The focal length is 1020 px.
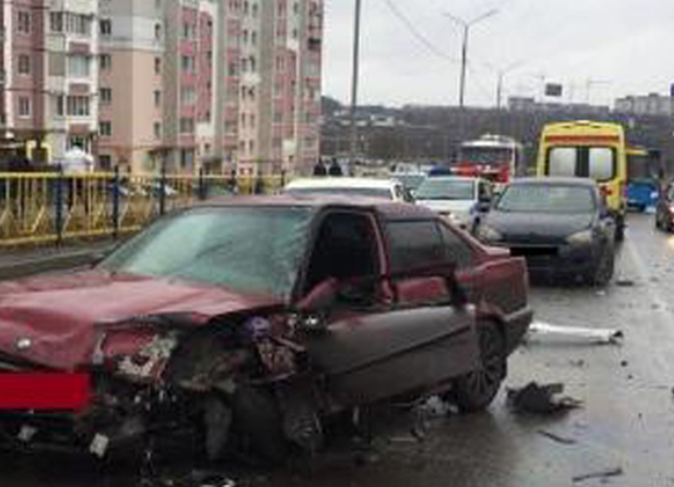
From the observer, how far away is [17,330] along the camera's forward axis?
490 centimetres

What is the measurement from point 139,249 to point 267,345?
1.56 metres

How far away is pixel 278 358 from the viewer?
522cm

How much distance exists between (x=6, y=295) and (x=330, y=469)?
1.92 metres

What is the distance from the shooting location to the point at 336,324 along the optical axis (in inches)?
213

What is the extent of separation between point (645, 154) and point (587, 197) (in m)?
28.4

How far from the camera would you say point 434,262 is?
6756mm

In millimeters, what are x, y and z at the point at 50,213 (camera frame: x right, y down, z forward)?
(-4574, -481, 16649)

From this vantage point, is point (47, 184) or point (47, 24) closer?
point (47, 184)

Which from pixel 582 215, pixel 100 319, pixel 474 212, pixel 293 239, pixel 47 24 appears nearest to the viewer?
pixel 100 319

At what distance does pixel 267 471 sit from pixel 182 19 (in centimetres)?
7715

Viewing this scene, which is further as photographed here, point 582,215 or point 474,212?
point 474,212

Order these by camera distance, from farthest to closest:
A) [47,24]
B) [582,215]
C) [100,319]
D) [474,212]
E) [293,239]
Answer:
[47,24]
[474,212]
[582,215]
[293,239]
[100,319]

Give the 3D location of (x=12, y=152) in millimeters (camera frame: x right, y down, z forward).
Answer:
(-11881, -3338, 38039)

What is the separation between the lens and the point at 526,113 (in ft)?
228

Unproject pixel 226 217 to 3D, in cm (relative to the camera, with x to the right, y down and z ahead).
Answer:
(-68, -16, 635)

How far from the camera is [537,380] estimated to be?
812 cm

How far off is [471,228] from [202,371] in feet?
46.8

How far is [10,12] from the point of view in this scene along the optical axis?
63.1 m

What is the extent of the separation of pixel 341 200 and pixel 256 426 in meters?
1.61

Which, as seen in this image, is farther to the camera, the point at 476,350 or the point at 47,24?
the point at 47,24

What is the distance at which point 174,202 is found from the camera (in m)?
21.2

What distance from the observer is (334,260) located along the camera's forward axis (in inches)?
233
